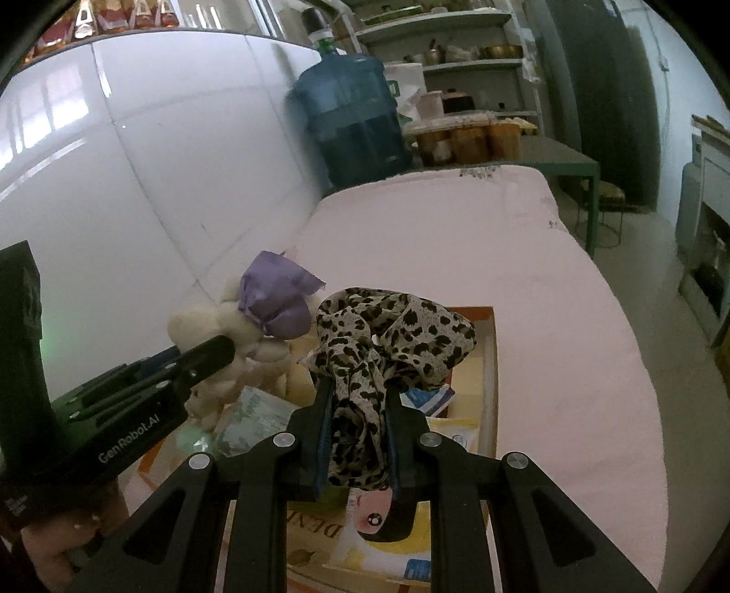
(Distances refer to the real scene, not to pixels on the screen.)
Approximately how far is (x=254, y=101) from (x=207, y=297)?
0.471 meters

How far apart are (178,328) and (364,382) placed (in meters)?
0.132

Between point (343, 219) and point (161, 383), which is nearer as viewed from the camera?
point (161, 383)

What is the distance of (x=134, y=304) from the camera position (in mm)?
283

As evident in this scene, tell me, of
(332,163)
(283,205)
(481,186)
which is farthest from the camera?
(332,163)

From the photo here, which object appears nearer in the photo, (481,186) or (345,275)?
(345,275)

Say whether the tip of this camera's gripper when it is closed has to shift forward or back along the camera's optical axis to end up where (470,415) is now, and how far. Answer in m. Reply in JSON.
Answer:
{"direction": "forward", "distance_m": 0.052}

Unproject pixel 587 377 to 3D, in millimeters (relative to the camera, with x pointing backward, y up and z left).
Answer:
(-167, -53, -183)

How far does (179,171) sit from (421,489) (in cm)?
49.3

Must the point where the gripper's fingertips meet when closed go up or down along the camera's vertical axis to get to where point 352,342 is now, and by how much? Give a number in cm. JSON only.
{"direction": "up", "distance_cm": 2.3}

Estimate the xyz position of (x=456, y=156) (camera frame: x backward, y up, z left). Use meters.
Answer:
(-0.642, 0.416, -0.259)

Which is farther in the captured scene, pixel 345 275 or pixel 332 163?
pixel 332 163

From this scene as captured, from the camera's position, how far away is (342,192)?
25.79 inches

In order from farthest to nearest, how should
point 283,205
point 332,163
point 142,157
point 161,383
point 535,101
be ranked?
point 535,101
point 332,163
point 283,205
point 142,157
point 161,383

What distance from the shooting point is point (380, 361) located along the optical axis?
117 mm

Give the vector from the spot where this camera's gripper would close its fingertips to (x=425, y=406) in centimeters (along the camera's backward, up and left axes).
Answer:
(-5.3, -2.8, -4.4)

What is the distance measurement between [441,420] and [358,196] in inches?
21.61

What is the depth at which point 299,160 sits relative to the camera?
0.660m

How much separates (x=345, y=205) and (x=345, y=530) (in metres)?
0.592

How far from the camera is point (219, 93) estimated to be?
38.6cm

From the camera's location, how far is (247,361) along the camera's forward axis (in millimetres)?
181

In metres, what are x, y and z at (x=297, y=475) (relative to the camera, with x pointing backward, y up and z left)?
(-0.067, -0.045, 0.017)

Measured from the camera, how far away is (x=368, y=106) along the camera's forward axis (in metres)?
0.612

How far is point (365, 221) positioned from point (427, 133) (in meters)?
0.385

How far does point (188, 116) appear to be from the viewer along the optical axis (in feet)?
1.091

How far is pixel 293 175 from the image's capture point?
24.99 inches

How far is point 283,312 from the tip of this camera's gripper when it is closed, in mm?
74
